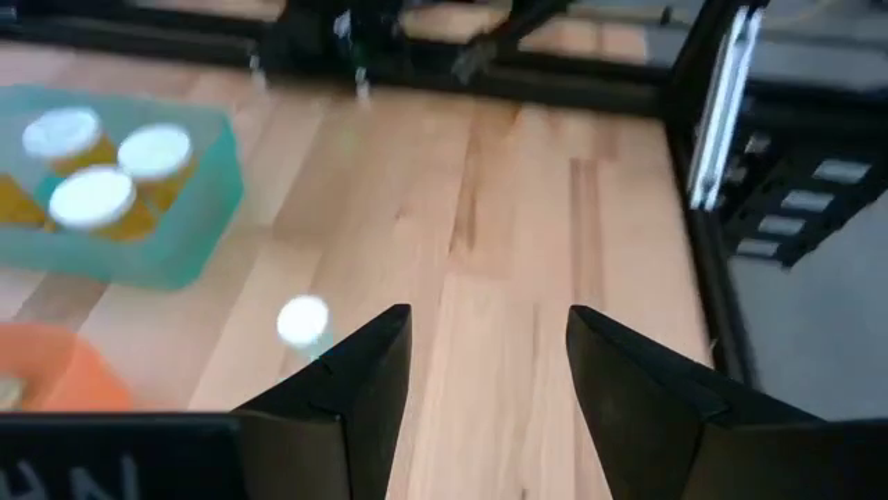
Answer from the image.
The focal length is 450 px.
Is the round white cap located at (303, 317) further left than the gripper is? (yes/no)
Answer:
yes
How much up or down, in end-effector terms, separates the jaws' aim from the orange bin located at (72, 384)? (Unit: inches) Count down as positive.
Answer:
+3.4
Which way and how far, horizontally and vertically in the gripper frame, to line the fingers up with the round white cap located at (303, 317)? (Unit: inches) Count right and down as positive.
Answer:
(-3.5, +2.4)
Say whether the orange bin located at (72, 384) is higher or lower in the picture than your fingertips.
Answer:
lower
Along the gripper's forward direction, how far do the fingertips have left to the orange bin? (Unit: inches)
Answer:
3.7
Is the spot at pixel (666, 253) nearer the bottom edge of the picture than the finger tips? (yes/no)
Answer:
no
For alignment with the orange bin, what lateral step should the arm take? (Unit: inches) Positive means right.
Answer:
-8.0
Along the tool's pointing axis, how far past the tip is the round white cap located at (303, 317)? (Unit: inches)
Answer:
4.7
